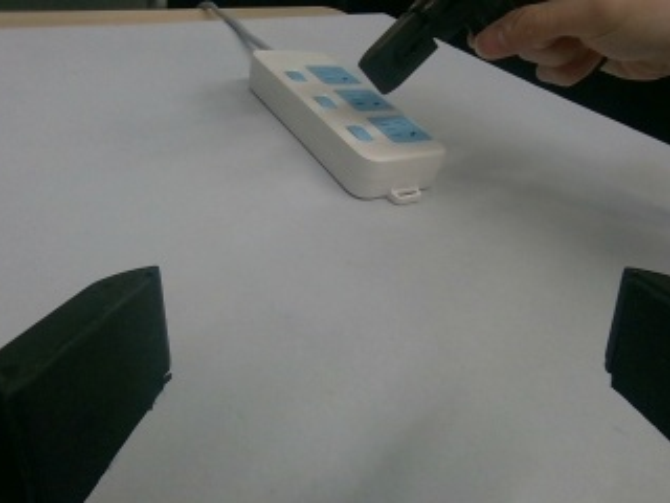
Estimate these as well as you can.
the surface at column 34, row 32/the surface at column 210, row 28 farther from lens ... the surface at column 210, row 28
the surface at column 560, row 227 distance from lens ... 309 mm
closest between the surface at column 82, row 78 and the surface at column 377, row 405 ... the surface at column 377, row 405
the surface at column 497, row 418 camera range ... 184 mm
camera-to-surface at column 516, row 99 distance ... 484 mm
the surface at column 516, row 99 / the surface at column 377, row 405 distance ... 420 mm
